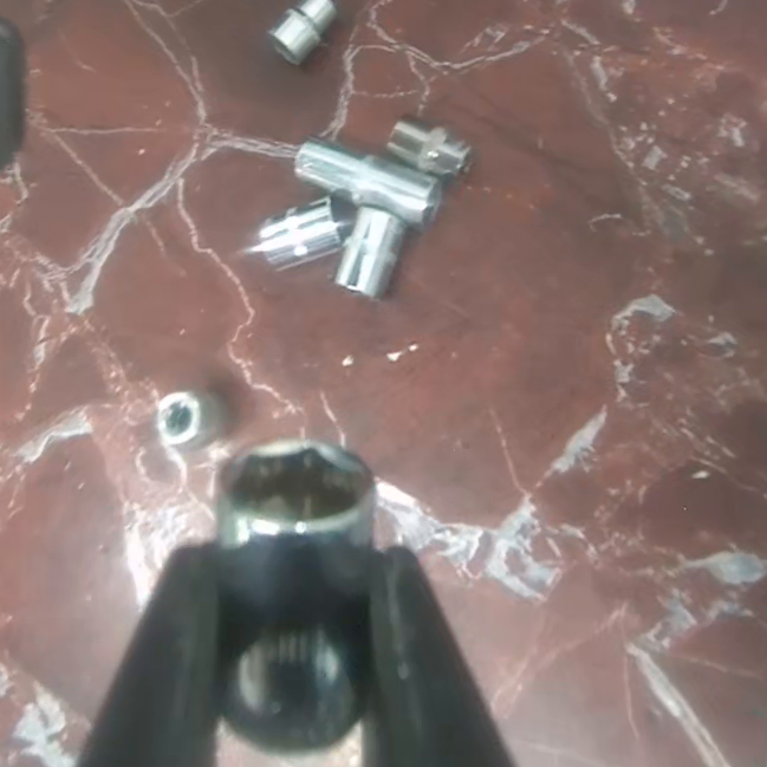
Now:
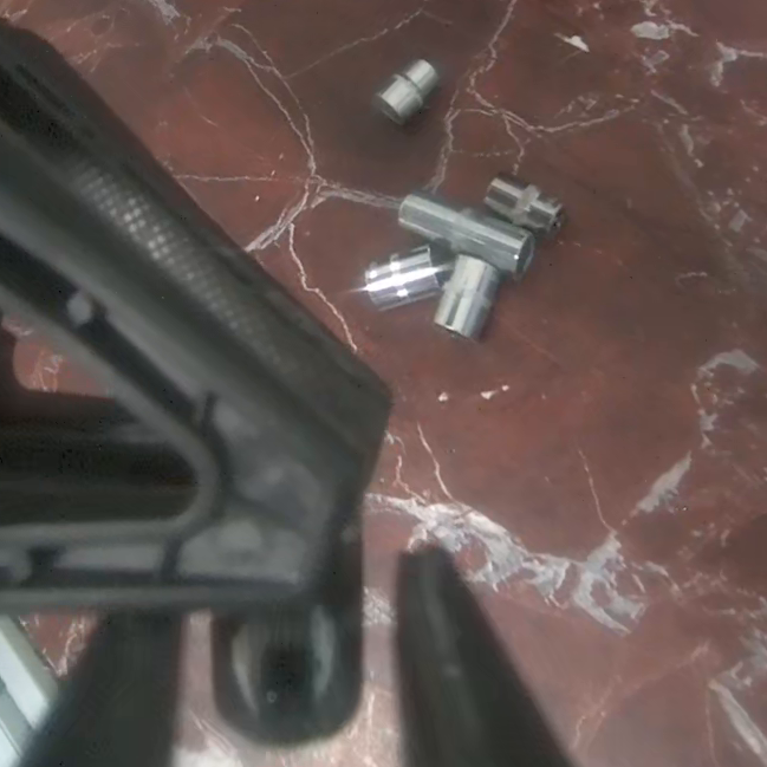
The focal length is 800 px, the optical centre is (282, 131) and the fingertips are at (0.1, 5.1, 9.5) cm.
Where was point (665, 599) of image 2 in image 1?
[582, 563]
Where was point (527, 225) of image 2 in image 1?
[433, 171]
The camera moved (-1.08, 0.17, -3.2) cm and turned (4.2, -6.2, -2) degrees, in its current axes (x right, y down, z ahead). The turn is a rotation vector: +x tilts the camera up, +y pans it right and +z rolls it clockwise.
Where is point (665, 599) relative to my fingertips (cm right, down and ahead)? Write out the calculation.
In image 1: (582, 563)
Lens distortion: small
Corrected for the turn = (582, 563) rotated by (-4.2, 6.2, 2) degrees = (684, 679)
Shift in y = 679 - 599 = 80 px
Pixels from centre = 679 - 131 = 548 px
Depth = (focal length × move down - pixels from centre × move ahead) / shift = (800 × 0.17 - 548 × (-3.2)) / 80 = (136 - (-1753.6)) / 80 = 1889.6 / 80 = 23.6 cm
Right of the camera ≈ 11.4 cm
Down from the camera ≈ 12.9 cm
Offset = (right, down, depth) - fingertips = (11.4, 12.9, 23.6) - (0.1, 5.1, 9.5) = (11.3, 7.8, 14.1) cm
Between the fingers? no
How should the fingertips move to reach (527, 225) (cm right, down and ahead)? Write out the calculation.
In image 1: (433, 171)
Lens distortion: small, but non-square pixels can throw off triangulation
Depth ≈ 28.2 cm
Right of the camera ≈ 8.7 cm
Down from the camera ≈ 3.1 cm
Offset = (right, down, depth) - fingertips = (8.7, 3.1, 28.2) - (0.1, 5.1, 9.5) = (8.6, -2.0, 18.7) cm
Between the fingers? no
